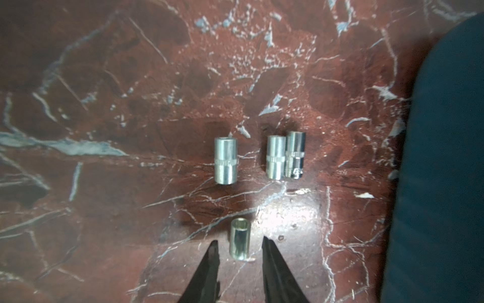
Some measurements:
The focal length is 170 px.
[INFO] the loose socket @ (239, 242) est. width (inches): 0.5
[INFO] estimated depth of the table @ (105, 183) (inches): 3.8
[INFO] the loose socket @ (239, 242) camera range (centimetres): 10.1
